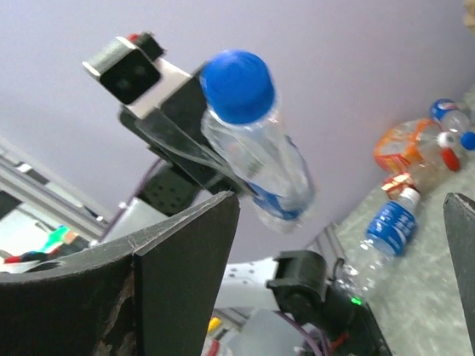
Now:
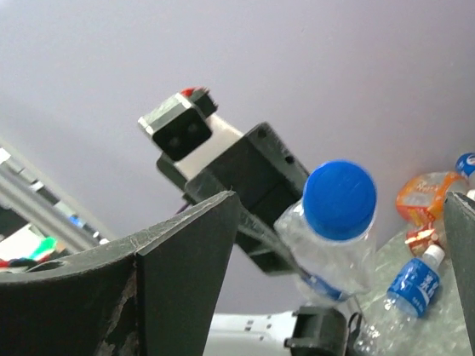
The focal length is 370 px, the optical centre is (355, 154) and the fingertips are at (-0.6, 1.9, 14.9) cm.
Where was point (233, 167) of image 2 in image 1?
[184, 106]
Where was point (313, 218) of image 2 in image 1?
[218, 107]
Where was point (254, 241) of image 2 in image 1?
[206, 168]
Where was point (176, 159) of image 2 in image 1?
[127, 102]
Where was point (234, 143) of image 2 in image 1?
[184, 84]
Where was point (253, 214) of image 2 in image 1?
[200, 143]
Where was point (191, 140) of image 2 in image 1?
[140, 83]
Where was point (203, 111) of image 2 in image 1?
[148, 54]
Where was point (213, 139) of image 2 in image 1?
[163, 82]
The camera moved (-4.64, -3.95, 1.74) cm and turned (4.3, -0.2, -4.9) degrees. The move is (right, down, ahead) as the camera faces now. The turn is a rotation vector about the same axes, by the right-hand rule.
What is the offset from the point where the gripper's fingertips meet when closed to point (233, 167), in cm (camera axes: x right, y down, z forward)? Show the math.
In image 1: (184, 106)
Lens distortion: small
Corrected for the turn = (184, 106) rotated by (-4.3, 0.2, 4.9) degrees = (190, 120)
Parallax in y = 120 - 167 = -47 px
Pixels from centre = 120 - 154 = -34 px
Depth = (focal length × move down - pixels from centre × move ahead) / parallax = (370 × (-3.95) - (-34) × 1.74) / (-47) = (-1461.5 - (-59.16)) / (-47) = -1402.34 / (-47) = 29.8 cm
Right of the camera = (x - centre x) × depth / focal length = (233 - 355) × 29.8 / 370 = -9.8 cm
Down from the camera = (y - centre y) × depth / focal length = (167 - 154) × 29.8 / 370 = 1.0 cm
From the fingertips = (right, down, depth) - fingertips = (-9.8, 1.0, 29.8) - (-0.6, 1.9, 14.9) = (-9.2, -0.9, 14.9) cm
Between the fingers? no
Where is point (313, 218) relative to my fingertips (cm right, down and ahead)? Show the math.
In image 1: (218, 107)
Lens distortion: small
Corrected for the turn = (218, 107) rotated by (-4.3, 0.2, 4.9) degrees = (224, 124)
Parallax in y = 124 - 218 = -94 px
Pixels from centre = 124 - 154 = -30 px
Depth = (focal length × move down - pixels from centre × move ahead) / parallax = (370 × (-3.95) - (-30) × 1.74) / (-94) = (-1461.5 - (-52.2)) / (-94) = -1409.3 / (-94) = 15.0 cm
Right of the camera = (x - centre x) × depth / focal length = (313 - 355) × 15.0 / 370 = -1.7 cm
Down from the camera = (y - centre y) × depth / focal length = (218 - 154) × 15.0 / 370 = 2.6 cm
From the fingertips = (right, down, depth) - fingertips = (-1.7, 2.6, 15.0) - (-0.6, 1.9, 14.9) = (-1.1, 0.7, 0.1) cm
Between the fingers? yes
